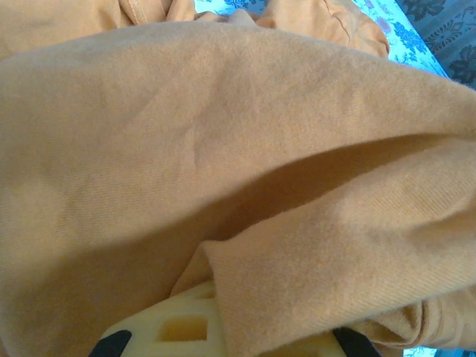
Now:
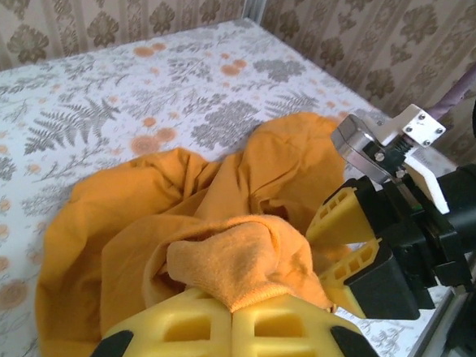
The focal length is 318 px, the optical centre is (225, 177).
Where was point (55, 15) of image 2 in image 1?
out of view
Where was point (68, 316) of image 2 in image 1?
out of view
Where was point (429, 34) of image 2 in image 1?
out of view
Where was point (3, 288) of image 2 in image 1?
out of view
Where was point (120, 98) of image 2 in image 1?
out of view
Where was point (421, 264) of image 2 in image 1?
moved
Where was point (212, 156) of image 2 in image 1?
[208, 12]
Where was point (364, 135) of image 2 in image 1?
moved
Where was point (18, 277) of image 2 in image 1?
out of view
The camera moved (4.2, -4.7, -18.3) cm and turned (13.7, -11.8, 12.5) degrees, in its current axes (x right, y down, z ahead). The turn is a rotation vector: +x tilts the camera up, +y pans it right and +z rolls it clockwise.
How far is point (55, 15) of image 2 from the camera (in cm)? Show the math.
In image 1: out of view, so can't triangulate
Depth by eye: about 55.0 cm
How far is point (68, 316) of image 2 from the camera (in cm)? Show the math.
In image 1: out of view, so can't triangulate
Depth by eye: about 30.7 cm
